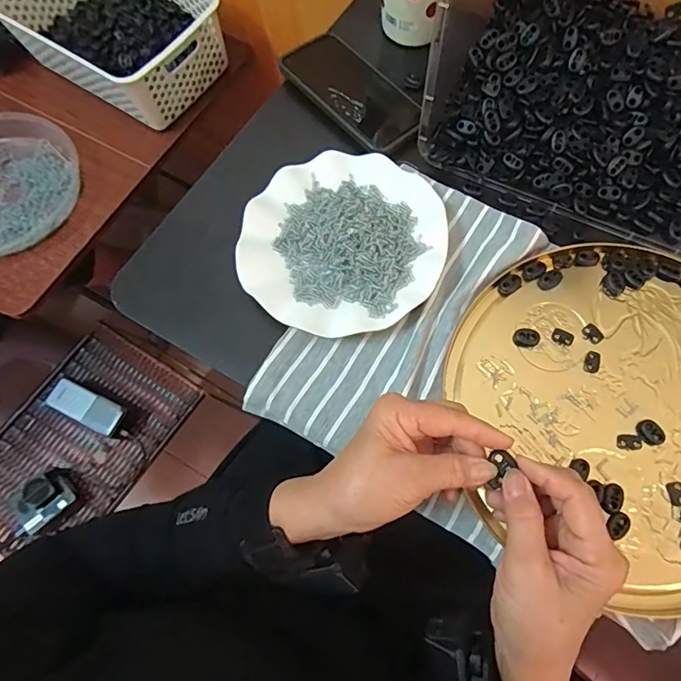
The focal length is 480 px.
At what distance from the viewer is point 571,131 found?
16.41 inches

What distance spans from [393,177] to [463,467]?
0.952ft

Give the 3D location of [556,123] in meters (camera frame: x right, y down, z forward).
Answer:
(0.203, -0.203, 0.418)

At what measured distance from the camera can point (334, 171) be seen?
0.47 meters

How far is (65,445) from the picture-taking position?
0.88 meters

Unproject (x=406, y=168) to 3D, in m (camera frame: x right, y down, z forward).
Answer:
(0.068, -0.171, 0.463)

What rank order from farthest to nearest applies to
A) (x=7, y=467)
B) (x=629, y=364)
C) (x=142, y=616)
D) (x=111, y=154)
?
(x=7, y=467) > (x=111, y=154) > (x=629, y=364) > (x=142, y=616)

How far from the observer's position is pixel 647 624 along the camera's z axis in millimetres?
325

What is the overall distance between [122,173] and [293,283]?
0.48m

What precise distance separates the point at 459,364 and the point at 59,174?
0.69m

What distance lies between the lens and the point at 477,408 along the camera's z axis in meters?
0.39

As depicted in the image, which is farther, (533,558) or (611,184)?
(611,184)

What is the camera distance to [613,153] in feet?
1.35

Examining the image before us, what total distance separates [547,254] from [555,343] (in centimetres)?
8.9

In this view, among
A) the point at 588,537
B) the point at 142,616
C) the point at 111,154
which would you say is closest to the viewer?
the point at 588,537

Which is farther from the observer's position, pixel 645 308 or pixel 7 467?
pixel 7 467

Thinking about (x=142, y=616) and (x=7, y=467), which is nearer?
(x=142, y=616)

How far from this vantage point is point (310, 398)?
410mm

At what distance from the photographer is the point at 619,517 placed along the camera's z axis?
0.34 meters

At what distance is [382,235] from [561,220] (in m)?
0.18

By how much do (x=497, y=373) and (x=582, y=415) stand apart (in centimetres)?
7.8

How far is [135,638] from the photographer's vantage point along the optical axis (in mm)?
325

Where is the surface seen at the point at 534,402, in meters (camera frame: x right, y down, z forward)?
(0.166, 0.052, 0.385)
